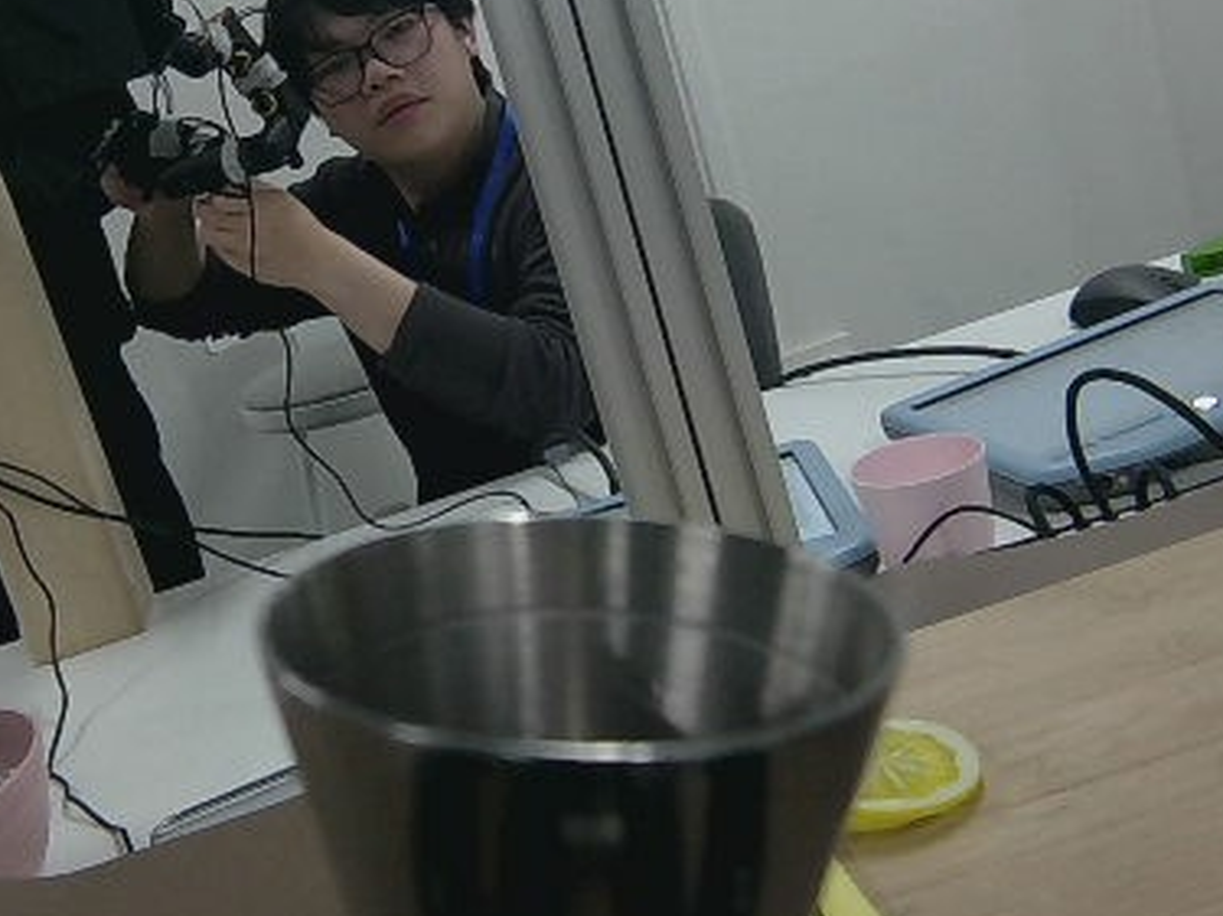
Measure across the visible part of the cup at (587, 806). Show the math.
Physical size ≈ 3.9 cm
Edge pixels: (314, 806), (846, 806)
Size in the image = 846 - 314 = 532 px
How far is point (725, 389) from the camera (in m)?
0.604
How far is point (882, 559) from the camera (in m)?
0.870
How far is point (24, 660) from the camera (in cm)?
125.8
